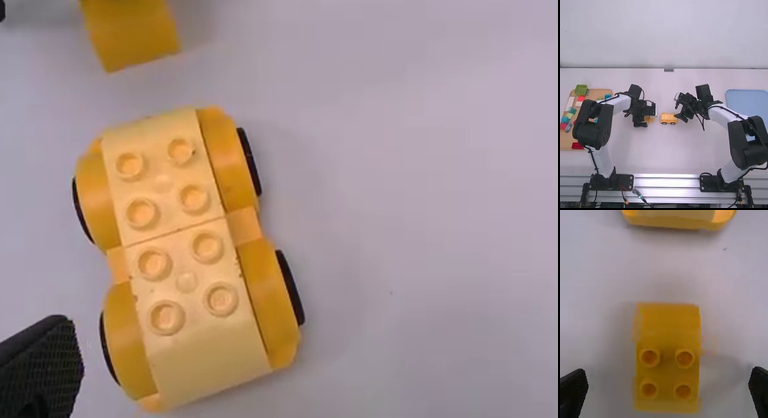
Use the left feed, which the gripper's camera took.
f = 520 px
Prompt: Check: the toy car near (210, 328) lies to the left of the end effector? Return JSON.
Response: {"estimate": true}

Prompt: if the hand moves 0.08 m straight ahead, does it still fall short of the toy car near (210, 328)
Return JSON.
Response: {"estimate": false}

